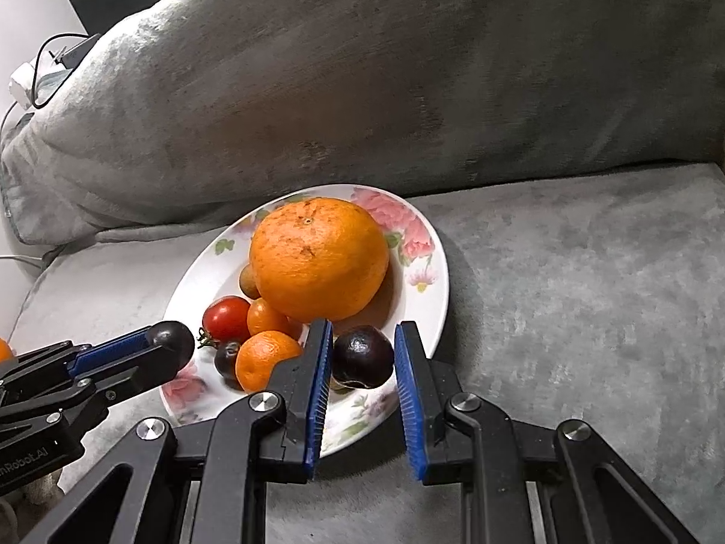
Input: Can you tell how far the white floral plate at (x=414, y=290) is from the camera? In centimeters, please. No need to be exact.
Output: 18
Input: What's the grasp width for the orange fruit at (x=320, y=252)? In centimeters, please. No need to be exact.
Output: 7
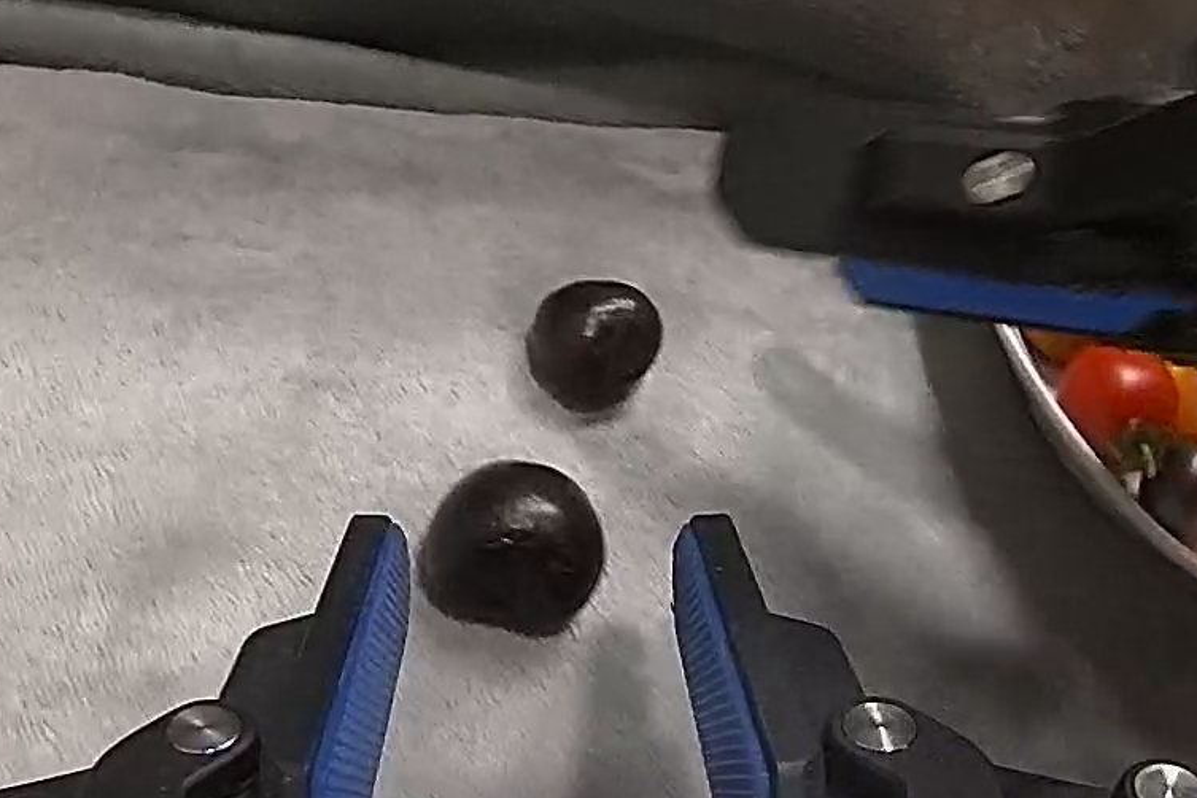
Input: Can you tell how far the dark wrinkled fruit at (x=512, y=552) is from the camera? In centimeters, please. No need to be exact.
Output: 14
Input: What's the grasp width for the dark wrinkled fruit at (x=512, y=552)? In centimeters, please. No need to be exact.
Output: 3
